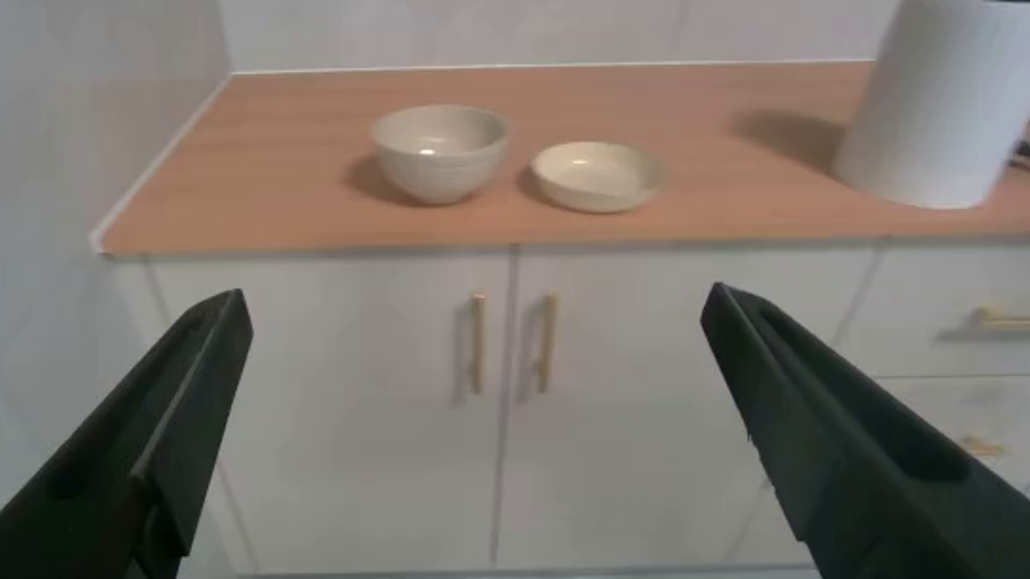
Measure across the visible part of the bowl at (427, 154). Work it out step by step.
Actual size ≈ 11.7 cm
Opposite edges: (378, 154), (501, 154)
Size in the image = 501 - 378 = 123 px
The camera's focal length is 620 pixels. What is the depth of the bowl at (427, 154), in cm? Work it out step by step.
Distance = focal length · actual size / size in the image = 620 · 11.7 / 123 = 59.0 cm
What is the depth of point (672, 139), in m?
0.786
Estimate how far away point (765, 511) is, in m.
0.906
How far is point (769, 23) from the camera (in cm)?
101.1
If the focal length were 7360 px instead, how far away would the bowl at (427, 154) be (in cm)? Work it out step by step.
Distance = focal length · actual size / size in the image = 7360 · 11.7 / 123 = 700.1 cm
